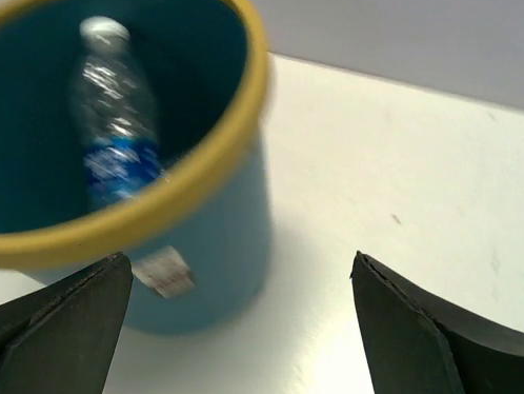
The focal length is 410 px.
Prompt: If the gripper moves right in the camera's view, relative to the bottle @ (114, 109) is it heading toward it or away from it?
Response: away from it

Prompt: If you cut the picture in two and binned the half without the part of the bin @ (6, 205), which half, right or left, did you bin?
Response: right

